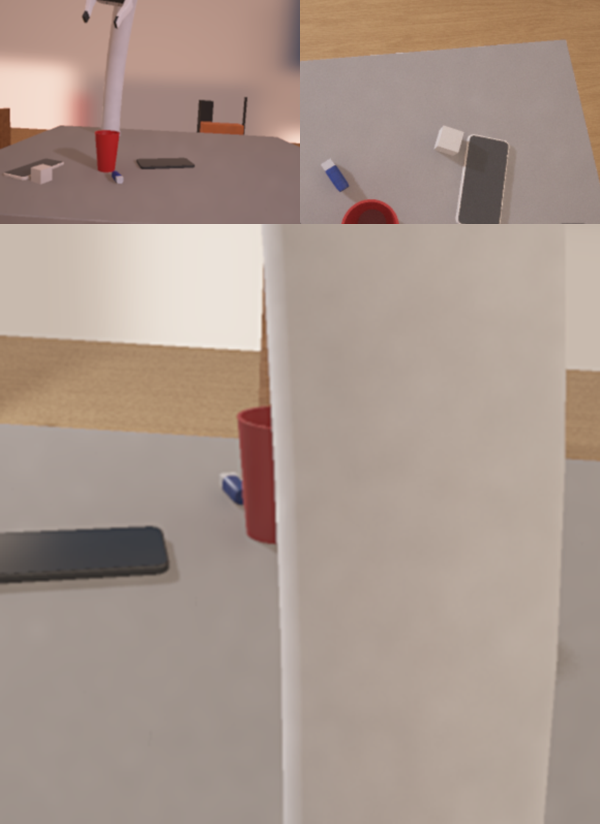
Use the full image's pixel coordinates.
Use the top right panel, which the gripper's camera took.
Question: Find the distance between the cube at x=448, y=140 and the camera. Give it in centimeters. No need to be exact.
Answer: 46

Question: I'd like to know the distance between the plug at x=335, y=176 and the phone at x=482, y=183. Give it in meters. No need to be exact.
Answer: 0.22

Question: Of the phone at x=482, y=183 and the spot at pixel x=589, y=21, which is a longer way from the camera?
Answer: spot at pixel x=589, y=21

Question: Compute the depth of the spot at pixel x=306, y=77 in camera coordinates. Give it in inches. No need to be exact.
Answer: 19

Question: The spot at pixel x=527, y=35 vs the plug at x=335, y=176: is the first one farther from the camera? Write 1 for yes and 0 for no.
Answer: 1

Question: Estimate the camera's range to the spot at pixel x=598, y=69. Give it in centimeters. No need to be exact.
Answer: 156

